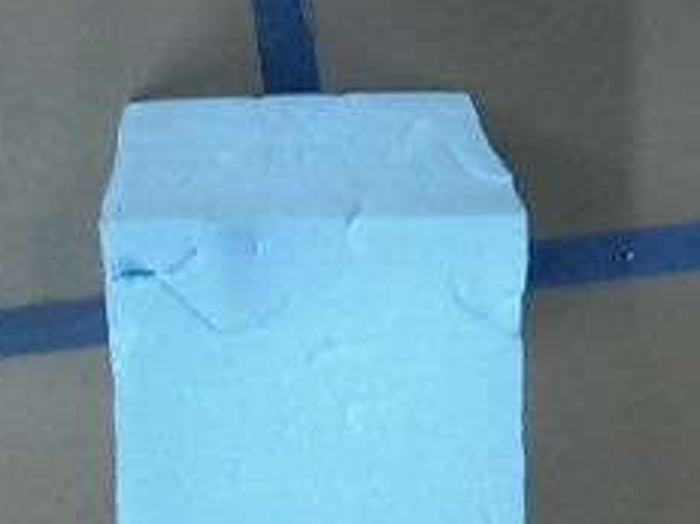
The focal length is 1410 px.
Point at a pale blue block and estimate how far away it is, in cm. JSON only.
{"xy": [313, 255], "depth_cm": 19.6}
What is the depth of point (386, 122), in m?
0.230
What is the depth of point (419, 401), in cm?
20.1
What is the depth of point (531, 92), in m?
0.249
